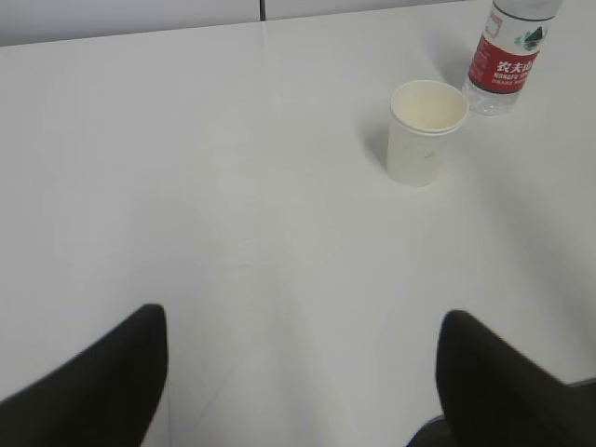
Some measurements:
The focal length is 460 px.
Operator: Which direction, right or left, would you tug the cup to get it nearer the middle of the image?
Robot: left
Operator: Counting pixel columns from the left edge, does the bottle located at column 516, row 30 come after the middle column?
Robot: yes
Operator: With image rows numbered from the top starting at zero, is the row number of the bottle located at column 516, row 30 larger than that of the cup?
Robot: no
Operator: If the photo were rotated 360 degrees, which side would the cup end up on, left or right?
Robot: right
